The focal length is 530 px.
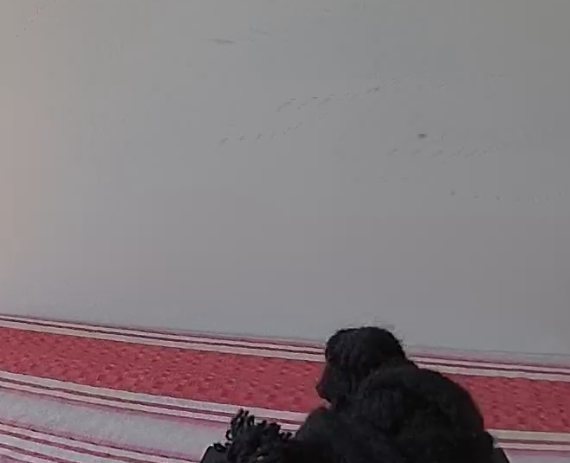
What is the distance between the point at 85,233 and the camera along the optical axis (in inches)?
13.59

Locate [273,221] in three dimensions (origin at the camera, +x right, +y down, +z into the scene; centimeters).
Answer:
(-0.7, -0.6, 32.1)

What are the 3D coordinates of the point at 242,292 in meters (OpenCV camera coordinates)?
(-0.027, 0.039, 0.339)

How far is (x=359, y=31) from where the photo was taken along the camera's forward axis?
278 millimetres

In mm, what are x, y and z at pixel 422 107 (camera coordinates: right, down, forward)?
(74, -70, 285)

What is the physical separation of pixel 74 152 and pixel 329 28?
0.176 metres

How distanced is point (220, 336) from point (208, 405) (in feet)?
0.249

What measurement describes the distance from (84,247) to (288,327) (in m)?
0.150

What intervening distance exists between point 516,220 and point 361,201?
9.3 cm

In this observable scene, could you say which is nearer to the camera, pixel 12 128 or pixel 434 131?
pixel 434 131

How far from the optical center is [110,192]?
0.333 meters

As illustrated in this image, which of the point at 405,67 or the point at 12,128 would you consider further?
the point at 12,128

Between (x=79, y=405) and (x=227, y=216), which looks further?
(x=227, y=216)

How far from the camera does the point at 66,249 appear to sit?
0.351 m

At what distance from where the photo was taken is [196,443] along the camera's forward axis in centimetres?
24.6

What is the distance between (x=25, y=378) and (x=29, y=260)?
96 millimetres

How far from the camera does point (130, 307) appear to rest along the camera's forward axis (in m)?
0.357

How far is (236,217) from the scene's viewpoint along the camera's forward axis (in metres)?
0.324

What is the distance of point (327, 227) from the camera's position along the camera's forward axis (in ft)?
1.038

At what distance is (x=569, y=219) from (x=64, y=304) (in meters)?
0.345

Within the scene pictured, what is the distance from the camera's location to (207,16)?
28.9 cm
